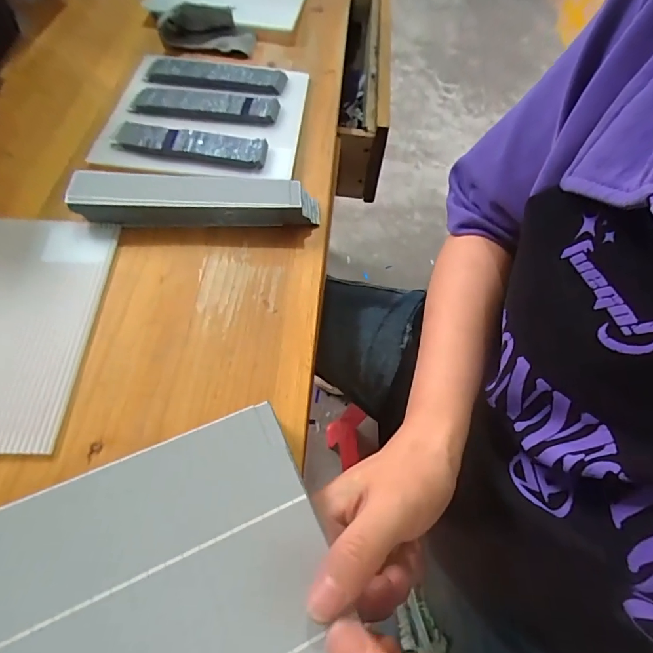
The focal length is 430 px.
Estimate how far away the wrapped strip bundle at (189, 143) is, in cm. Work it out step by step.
Edge pixels: (114, 136), (266, 157)
Physical size ≈ 12.3 cm
Size in the image = √((266 - 114)² + (157 - 136)²) = 153 px
Depth = focal length · physical size / size in the image = 430 · 12.3 / 153 = 34.6 cm
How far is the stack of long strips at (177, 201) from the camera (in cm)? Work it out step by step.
Edge pixels: (64, 196), (319, 208)
Physical size ≈ 18.3 cm
Size in the image = √((319 - 64)² + (208 - 196)²) = 255 px
Depth = focal length · physical size / size in the image = 430 · 18.3 / 255 = 30.9 cm
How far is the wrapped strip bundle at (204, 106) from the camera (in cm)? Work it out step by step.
Edge pixels: (133, 99), (278, 112)
Physical size ≈ 12.7 cm
Size in the image = √((278 - 133)² + (112 - 99)²) = 146 px
Depth = focal length · physical size / size in the image = 430 · 12.7 / 146 = 37.4 cm
